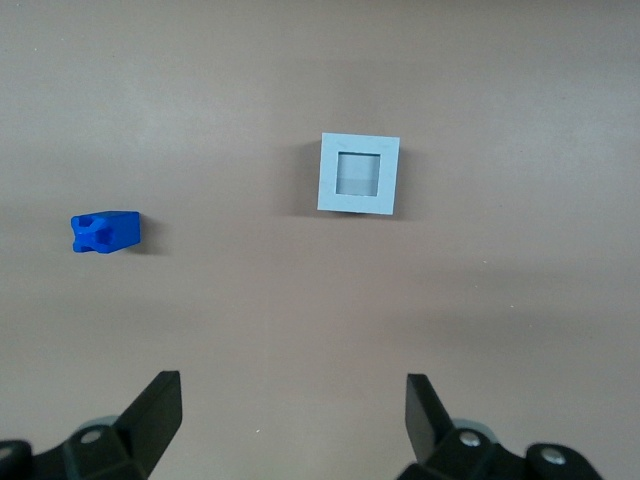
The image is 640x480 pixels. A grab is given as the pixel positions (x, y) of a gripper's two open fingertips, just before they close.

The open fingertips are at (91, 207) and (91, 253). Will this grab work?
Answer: Yes

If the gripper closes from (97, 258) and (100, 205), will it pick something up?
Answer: Yes

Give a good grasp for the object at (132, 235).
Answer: [[92, 201], [108, 262]]

